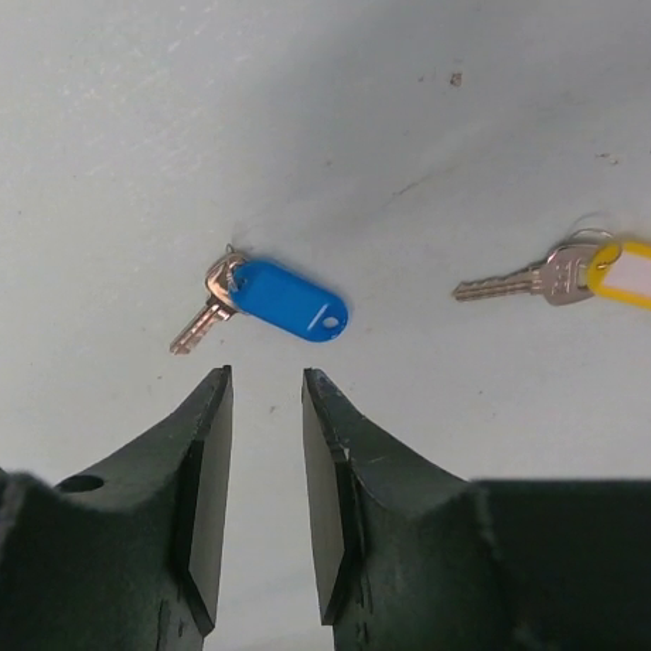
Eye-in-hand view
Prompt: Seen from the camera, in which direction would pushing the small silver key at (218, 279) sideways never bring it nearer to the yellow-tagged key at (630, 272): left or right?
Response: Left

Prompt: To crop this photo so the blue key at (269, 293) is cut out but the yellow-tagged key at (630, 272) stays in, which side should be trimmed: left or right?
Response: Left

Prompt: Suppose the picture is rotated 270 degrees counterclockwise. Is the small silver key at (218, 279) then in the bottom or top half?
Response: Top

